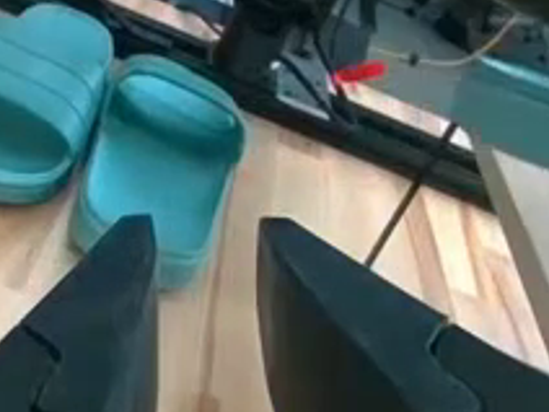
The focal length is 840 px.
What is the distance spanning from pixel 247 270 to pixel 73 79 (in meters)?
0.160

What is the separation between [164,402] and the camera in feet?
1.319

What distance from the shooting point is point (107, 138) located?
1.740 ft

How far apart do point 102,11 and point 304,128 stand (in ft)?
0.646

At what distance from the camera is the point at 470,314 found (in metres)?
0.597

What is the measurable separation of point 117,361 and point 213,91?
1.747 feet

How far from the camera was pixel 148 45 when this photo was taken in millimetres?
697

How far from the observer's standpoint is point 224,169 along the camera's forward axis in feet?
1.855

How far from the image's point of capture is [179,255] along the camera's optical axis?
457 millimetres

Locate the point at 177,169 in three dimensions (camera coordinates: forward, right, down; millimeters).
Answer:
(545, -63, -24)

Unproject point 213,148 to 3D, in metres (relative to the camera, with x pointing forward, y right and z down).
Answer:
(0.578, -0.043, -0.039)

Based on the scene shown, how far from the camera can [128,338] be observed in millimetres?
73

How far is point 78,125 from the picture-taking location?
0.496 meters

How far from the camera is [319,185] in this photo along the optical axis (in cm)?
66.1

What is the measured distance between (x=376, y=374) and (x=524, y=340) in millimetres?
551

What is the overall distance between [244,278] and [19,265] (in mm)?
141

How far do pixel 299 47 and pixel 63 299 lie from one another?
66.5 centimetres

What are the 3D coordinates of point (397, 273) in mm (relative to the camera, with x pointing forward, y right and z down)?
(601, 81, 44)
